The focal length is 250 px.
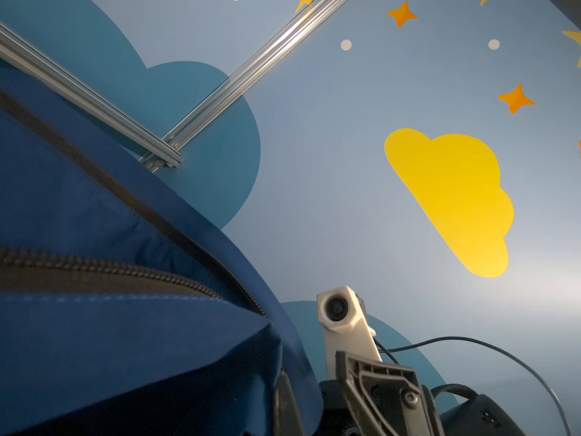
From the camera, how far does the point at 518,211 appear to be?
0.571 m

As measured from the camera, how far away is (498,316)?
550mm

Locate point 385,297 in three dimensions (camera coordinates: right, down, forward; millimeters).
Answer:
(208, 169, 581)

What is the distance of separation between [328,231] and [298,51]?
1.411ft

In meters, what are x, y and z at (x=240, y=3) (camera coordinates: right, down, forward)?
(-0.105, -0.394, 0.531)

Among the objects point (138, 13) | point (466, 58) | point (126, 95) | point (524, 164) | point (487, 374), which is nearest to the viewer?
point (138, 13)

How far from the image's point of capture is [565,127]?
0.579m

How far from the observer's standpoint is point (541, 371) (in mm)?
529

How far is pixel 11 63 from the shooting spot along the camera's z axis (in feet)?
1.036

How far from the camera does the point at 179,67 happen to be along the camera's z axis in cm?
53.9

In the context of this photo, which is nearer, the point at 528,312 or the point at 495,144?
the point at 528,312

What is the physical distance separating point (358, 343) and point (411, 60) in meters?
0.643

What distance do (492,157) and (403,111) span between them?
0.202m

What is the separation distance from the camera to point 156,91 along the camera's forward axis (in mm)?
542

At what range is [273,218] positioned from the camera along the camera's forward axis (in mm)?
632

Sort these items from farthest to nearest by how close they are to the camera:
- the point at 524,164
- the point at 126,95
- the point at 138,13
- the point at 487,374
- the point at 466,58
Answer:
the point at 466,58, the point at 524,164, the point at 487,374, the point at 126,95, the point at 138,13

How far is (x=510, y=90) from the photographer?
1.973 feet

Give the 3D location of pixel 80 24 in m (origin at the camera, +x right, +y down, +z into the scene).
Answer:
(-0.320, -0.272, 0.378)

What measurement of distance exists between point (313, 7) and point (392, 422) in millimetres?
763

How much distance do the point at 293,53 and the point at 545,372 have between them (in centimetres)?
84.4

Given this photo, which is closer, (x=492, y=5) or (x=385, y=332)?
(x=385, y=332)

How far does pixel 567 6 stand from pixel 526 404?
2.444 feet

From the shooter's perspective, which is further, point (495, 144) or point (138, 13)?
point (495, 144)
